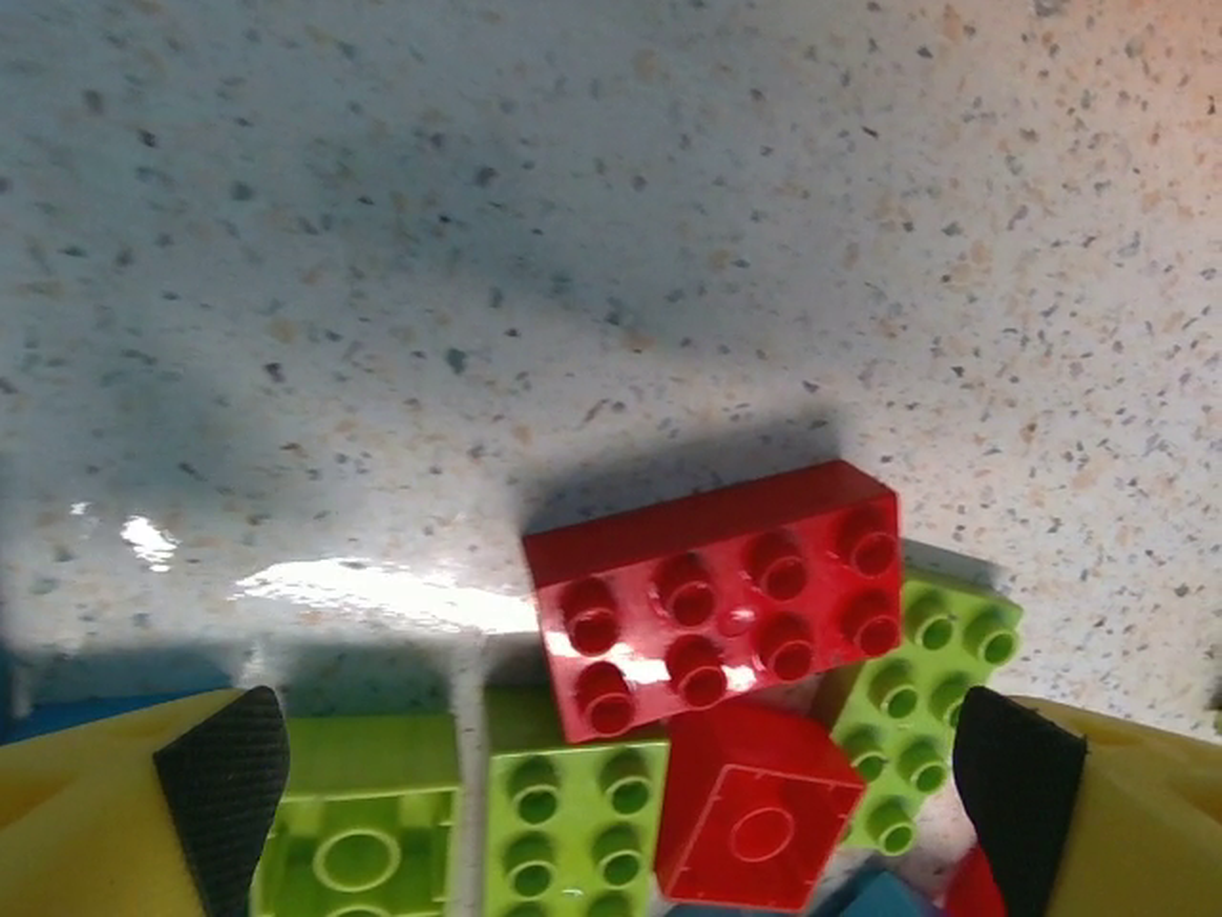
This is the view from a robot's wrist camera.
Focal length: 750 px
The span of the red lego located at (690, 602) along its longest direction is 6.1 centimetres.
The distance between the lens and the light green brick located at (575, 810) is 13.2 centimetres.
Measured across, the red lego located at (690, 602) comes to 3.6 centimetres.
